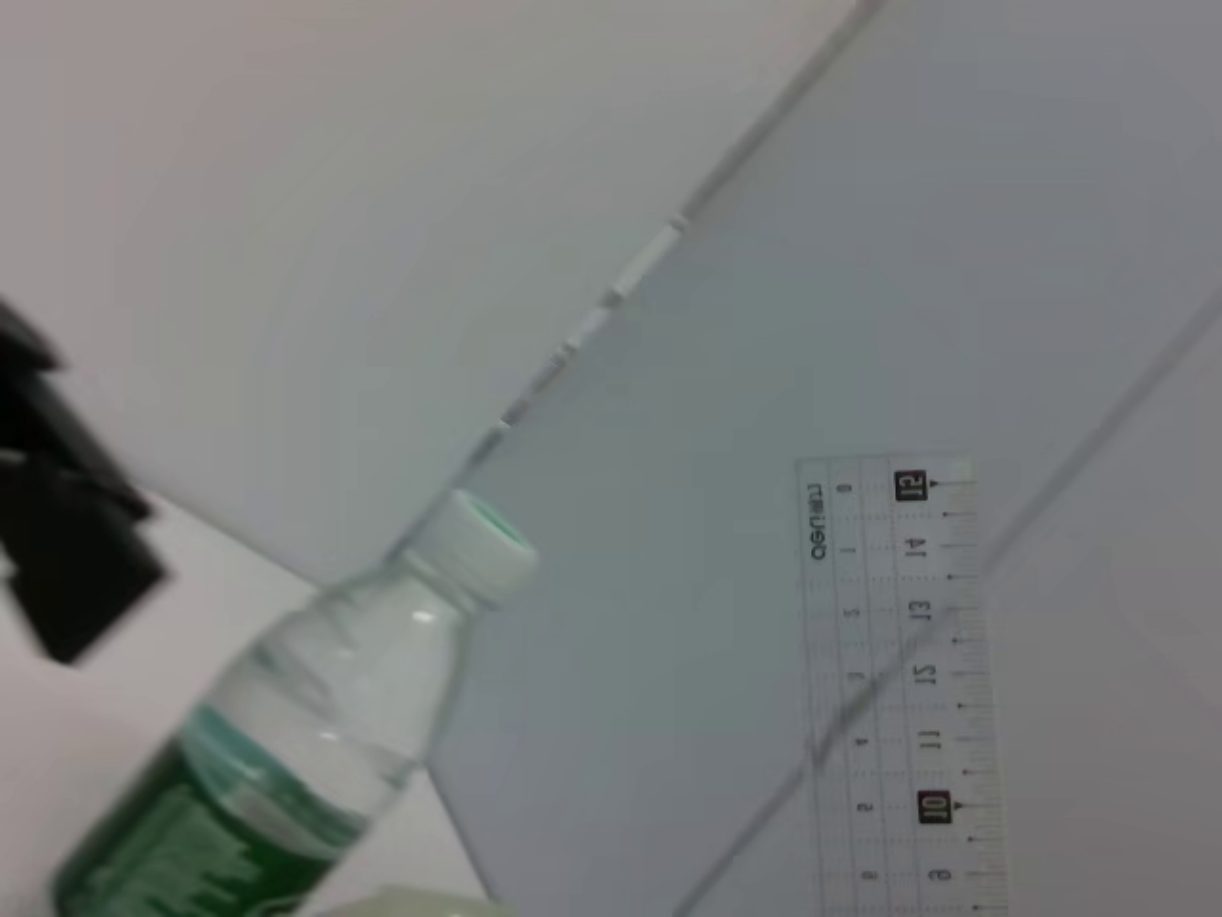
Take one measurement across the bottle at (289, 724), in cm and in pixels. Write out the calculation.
True span ≈ 5.6 cm
Endpoints: (225, 670), (386, 805)
Apparent span = √((386 − 225)² + (805 − 670)²) = 210 px
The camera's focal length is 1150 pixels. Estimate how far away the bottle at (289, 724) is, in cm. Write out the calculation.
Depth = focal length × true span ÷ apparent span = 1150 × 5.6 ÷ 210 = 30.7 cm
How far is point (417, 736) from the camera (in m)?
0.308
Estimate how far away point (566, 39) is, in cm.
72.7
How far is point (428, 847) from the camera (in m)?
0.581
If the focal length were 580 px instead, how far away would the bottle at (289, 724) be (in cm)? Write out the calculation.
Depth = focal length × true span ÷ apparent span = 580 × 5.6 ÷ 210 = 15.5 cm
